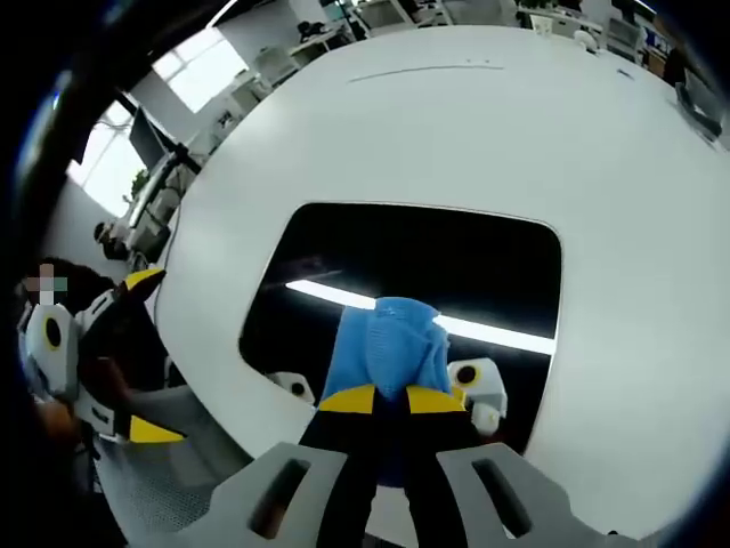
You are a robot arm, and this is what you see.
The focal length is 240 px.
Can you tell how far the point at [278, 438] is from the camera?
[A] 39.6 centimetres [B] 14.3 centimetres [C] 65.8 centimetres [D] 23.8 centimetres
[B]

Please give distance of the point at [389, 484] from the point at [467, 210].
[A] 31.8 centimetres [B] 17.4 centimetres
[B]

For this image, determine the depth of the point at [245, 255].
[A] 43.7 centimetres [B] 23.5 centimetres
[B]

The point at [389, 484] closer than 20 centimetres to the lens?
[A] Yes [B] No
[A]

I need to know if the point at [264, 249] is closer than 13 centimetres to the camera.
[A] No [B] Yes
[A]

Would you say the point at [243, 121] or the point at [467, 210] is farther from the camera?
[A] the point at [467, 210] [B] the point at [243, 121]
[B]

